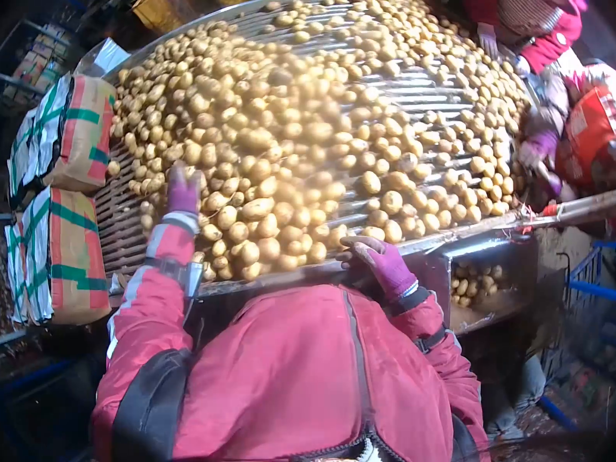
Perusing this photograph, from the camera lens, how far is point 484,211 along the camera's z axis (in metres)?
0.523

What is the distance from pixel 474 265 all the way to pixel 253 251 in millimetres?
724

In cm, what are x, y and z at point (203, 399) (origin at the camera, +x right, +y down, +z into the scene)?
(-8.1, 13.1, 13.7)

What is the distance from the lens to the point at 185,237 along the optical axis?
1.319 ft

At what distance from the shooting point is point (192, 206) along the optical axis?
45.3 centimetres

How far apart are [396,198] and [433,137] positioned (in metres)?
0.217

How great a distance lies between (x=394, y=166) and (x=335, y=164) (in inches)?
5.76

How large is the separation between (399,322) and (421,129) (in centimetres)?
49.0

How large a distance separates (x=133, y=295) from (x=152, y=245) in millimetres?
103

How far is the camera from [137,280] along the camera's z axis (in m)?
0.312

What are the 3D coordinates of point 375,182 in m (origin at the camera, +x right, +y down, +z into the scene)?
(0.162, -0.117, 0.549)

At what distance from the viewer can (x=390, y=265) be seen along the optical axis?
1.212 feet

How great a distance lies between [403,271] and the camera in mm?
365

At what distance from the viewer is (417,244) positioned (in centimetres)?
53.0

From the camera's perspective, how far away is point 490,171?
0.530m

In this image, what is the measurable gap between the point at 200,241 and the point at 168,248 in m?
0.252

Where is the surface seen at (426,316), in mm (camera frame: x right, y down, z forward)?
(193, 138, 332)

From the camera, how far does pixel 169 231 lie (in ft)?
1.242
